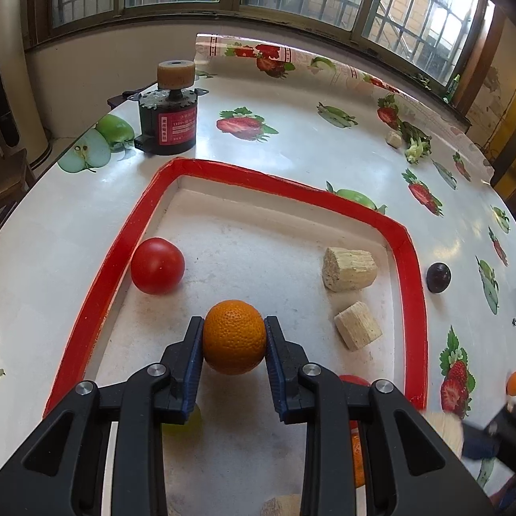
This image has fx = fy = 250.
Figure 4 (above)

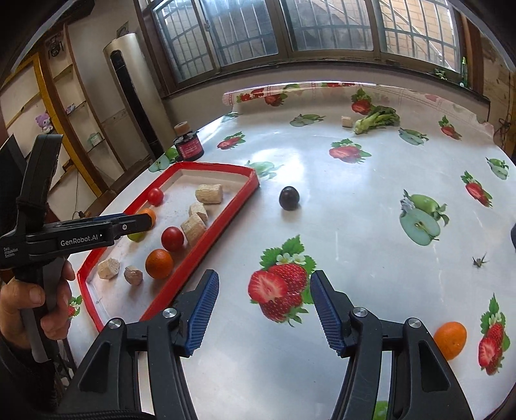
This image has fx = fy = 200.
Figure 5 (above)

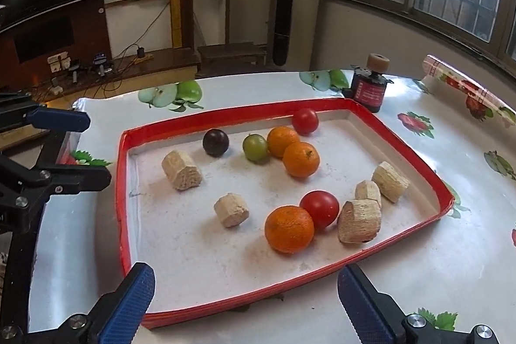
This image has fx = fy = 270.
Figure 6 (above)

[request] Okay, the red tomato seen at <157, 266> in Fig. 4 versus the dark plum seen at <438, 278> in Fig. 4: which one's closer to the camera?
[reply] red tomato
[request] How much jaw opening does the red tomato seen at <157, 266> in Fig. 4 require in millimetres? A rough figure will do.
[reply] 31
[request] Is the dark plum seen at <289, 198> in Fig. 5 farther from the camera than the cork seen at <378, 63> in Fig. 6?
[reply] nope
